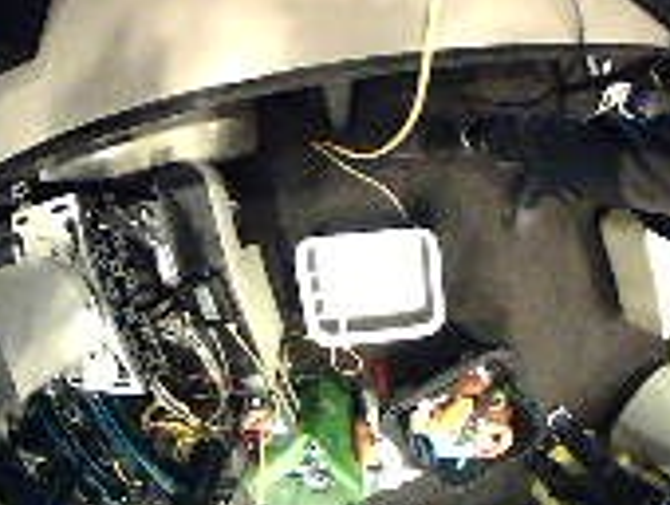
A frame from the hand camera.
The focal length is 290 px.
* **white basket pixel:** (x=372, y=286)
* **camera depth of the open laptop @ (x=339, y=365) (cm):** not in this picture
